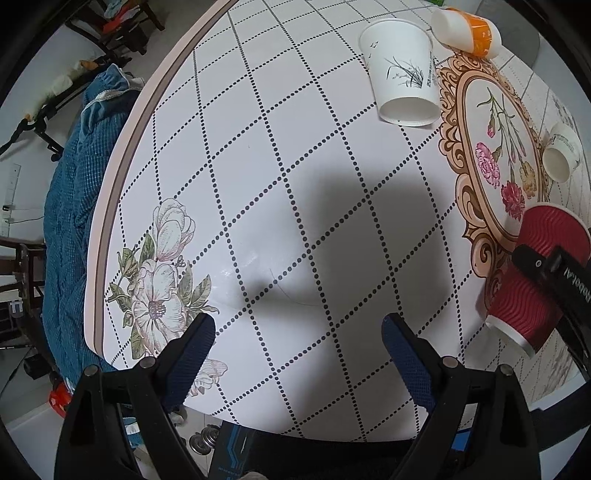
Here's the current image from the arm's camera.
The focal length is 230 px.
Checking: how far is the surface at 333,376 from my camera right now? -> ~16.7cm
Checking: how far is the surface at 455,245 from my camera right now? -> ~16.3cm
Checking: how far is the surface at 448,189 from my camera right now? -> ~16.3cm
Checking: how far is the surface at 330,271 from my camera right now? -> ~16.9cm
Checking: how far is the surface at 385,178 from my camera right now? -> ~16.7cm
